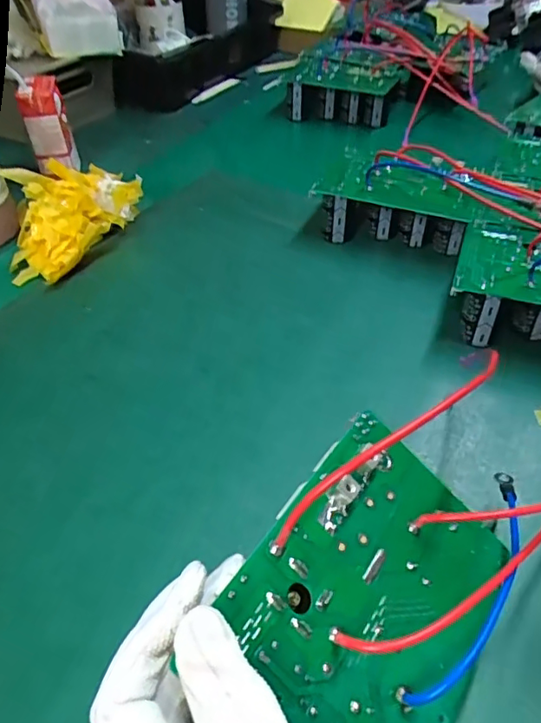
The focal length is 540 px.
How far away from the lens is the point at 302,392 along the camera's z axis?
421mm

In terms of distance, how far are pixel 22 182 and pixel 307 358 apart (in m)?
0.349

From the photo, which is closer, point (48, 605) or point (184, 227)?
point (48, 605)

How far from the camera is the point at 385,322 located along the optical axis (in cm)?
47.7

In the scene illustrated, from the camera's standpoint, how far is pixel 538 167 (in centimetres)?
56.6

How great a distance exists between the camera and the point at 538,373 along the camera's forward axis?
17.10 inches

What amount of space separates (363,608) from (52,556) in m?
0.191

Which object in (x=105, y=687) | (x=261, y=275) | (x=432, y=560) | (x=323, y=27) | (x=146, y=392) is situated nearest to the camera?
(x=105, y=687)

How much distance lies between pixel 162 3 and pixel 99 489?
88.7cm

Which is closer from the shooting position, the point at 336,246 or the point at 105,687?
the point at 105,687

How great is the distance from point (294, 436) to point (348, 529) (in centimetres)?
14.5

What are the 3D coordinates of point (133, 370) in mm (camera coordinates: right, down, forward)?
(-110, 7, 434)

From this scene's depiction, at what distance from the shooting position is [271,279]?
512 millimetres

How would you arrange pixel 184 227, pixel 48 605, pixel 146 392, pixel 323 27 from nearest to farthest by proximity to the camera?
pixel 48 605, pixel 146 392, pixel 184 227, pixel 323 27

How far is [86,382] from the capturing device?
424mm

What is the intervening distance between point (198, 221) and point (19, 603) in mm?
411

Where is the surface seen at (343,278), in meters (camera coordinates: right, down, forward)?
(0.069, -0.079, 0.513)

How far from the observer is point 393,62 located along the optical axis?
2.516 ft

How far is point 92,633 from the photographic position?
293mm

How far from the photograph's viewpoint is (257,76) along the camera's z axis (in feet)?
3.006

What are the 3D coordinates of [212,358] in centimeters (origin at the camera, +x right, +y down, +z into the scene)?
(-4.7, -0.2, 44.3)

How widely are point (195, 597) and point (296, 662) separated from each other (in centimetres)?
4.9

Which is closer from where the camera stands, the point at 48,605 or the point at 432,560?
the point at 432,560
